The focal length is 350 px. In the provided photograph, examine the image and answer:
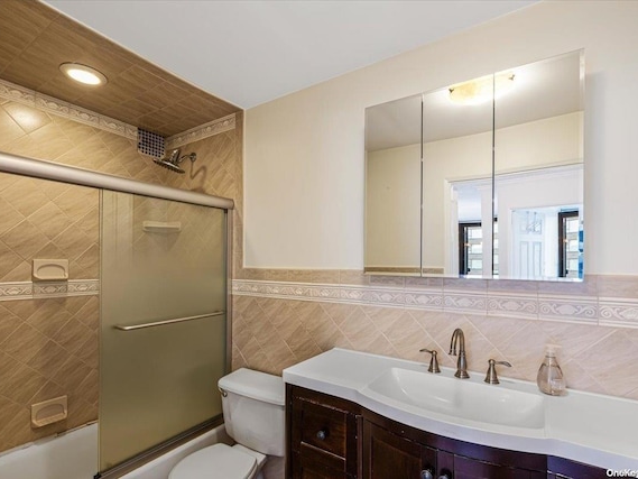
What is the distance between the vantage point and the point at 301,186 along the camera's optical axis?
199 centimetres

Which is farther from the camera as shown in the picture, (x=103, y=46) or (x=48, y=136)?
(x=48, y=136)

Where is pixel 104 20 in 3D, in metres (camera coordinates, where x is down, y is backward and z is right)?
(-0.91, -1.41, -0.89)

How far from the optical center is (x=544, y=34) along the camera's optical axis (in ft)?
4.40

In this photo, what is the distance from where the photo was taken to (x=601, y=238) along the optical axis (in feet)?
4.04

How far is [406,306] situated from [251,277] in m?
1.02

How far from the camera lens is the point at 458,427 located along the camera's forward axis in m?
1.00

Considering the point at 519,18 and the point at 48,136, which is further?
the point at 48,136

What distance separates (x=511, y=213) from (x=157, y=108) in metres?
2.11

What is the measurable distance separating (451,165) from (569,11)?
2.16ft

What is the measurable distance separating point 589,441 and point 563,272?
1.83 ft

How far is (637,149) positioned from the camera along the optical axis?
1.19 m

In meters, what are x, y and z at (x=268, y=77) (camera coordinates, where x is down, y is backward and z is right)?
(-0.89, -1.89, -0.28)

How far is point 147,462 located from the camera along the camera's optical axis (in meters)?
1.71

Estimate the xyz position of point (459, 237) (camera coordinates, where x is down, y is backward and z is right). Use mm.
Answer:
(-10, -1474, 590)

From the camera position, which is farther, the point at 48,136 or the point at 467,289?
the point at 48,136

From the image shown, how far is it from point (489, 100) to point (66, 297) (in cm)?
253

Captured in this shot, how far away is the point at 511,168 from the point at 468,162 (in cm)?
17

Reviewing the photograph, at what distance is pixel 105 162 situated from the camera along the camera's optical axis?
92.3 inches

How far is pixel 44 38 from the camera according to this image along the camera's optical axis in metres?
1.50

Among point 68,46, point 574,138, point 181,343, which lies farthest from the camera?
point 181,343

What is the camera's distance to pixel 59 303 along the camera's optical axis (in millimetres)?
2067

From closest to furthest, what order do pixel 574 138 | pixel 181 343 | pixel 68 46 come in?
pixel 574 138 < pixel 68 46 < pixel 181 343
